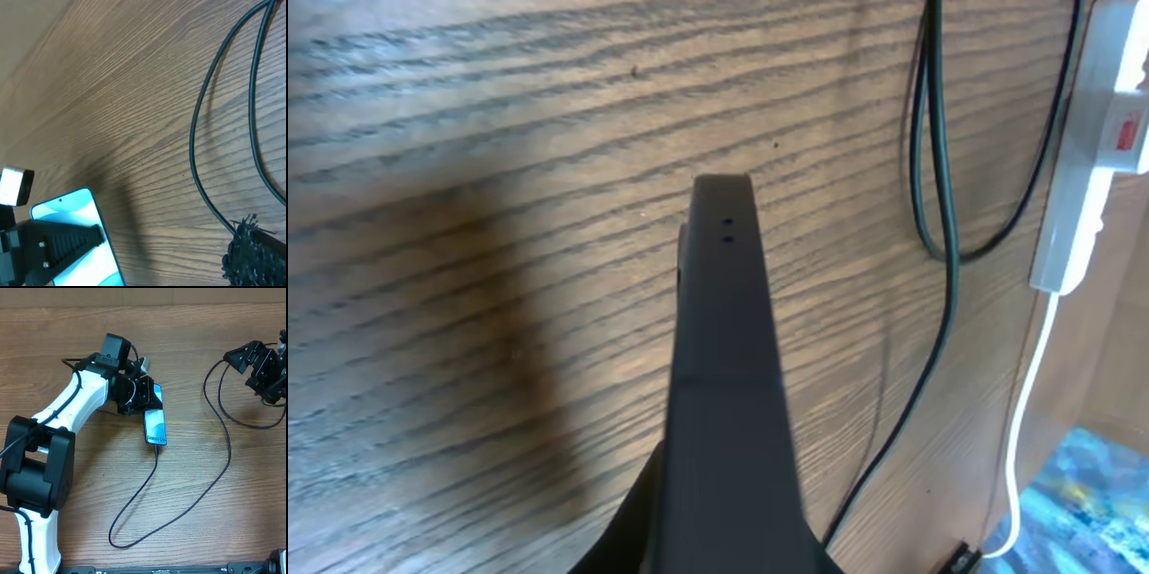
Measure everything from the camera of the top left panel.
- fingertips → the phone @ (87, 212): 20.0 centimetres
